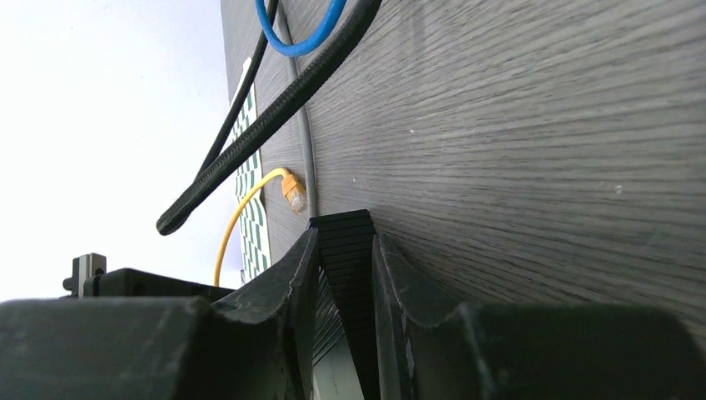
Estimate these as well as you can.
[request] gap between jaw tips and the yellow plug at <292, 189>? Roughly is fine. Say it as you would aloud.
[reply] ten centimetres
